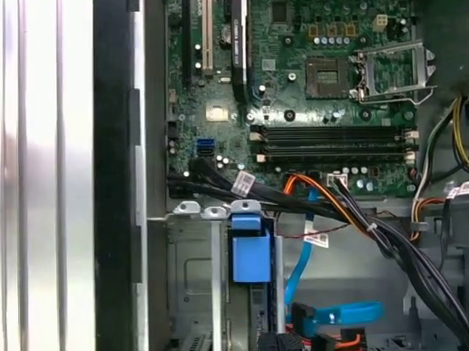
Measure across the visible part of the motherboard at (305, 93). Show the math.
True size ≈ 21.8 cm
Endpoints: (168, 93), (395, 93)
Size in pixels = 395 - 168 = 227 px
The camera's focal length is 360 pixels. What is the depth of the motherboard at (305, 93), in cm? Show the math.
Distance from the camera = focal length · true size / size in pixels = 360 · 21.8 / 227 = 34.6 cm
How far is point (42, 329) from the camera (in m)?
0.37
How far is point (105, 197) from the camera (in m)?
0.19
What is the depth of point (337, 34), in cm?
35.7
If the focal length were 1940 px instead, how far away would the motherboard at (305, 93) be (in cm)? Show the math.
Distance from the camera = focal length · true size / size in pixels = 1940 · 21.8 / 227 = 186.3 cm
